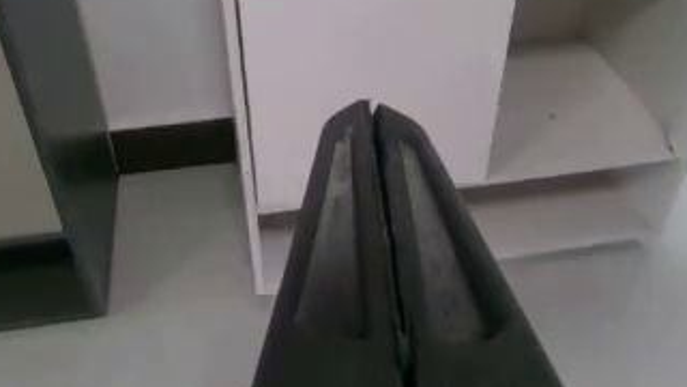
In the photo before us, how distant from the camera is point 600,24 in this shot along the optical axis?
847mm

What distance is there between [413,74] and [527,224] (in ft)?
1.00

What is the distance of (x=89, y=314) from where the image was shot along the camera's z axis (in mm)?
739

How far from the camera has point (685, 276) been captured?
0.82 m

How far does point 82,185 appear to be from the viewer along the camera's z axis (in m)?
0.70

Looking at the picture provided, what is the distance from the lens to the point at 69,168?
2.154 feet

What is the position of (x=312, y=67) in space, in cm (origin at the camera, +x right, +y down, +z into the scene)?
(-2.7, -10.5, 59.1)

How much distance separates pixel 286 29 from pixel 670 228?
0.56m

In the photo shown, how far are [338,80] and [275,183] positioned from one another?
0.12 m

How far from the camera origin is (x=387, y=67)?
23.84 inches

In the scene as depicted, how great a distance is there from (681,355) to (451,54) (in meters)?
0.40

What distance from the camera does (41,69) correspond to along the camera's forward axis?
0.59 metres

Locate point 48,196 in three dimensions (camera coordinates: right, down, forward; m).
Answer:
(-0.264, 0.003, 0.622)

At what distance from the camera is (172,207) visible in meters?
0.87

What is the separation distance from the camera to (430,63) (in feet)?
2.00

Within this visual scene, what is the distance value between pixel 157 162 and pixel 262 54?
0.39 meters

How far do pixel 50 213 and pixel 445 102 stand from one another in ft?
1.22

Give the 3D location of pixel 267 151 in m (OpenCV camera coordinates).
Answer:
(-0.070, -0.038, 0.641)
